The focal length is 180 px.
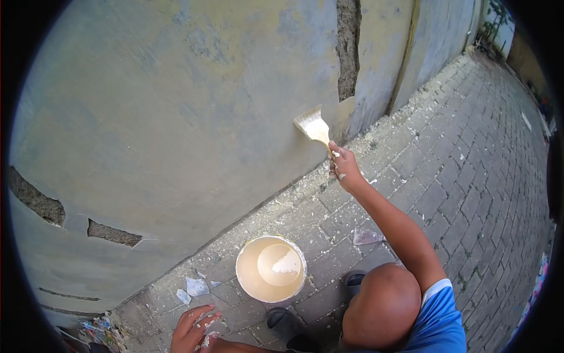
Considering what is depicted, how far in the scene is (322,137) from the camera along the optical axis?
0.454 meters

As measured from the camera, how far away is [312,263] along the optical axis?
1.964 ft

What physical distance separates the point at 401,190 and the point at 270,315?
27.53 inches

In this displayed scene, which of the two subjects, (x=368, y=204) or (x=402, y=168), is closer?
(x=368, y=204)

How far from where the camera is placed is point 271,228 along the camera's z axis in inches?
26.52

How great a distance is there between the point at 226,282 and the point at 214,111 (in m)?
0.630

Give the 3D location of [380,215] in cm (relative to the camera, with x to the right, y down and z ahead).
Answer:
(21.1, 8.6, 35.5)

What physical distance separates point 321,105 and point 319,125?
0.176 feet

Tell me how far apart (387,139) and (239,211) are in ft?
2.318

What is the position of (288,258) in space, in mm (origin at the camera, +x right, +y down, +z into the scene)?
(12, 294, 609)

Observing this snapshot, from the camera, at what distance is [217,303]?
563 millimetres

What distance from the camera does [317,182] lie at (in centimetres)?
71.6

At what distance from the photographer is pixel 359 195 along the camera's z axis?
1.304 feet

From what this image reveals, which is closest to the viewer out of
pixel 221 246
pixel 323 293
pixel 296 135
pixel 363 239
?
pixel 296 135

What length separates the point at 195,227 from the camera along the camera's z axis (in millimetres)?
495

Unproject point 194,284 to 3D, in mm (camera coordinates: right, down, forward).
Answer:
(-383, 452, 594)

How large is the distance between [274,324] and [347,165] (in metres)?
0.591

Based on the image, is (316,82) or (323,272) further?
(323,272)

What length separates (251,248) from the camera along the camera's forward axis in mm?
760

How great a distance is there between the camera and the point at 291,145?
0.510 m

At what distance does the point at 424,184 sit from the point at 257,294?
78.3 cm

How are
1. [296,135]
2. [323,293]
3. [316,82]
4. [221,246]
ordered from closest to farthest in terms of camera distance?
[316,82]
[296,135]
[323,293]
[221,246]

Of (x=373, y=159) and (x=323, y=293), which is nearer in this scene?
(x=323, y=293)
